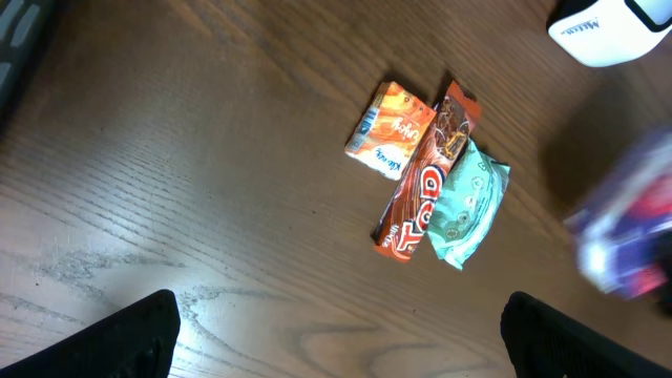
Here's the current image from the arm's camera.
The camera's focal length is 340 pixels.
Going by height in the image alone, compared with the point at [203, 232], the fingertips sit lower.
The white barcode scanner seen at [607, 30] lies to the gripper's right.
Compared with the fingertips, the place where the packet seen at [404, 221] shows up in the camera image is higher.
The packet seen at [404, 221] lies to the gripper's right.
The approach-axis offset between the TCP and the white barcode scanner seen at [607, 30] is 273 millimetres.
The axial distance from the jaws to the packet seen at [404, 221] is 215 millimetres.
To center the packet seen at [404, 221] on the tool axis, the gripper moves 65 millimetres to the right and 101 millimetres down.
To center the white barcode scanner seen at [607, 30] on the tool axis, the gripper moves 248 millimetres to the right and 67 millimetres up.
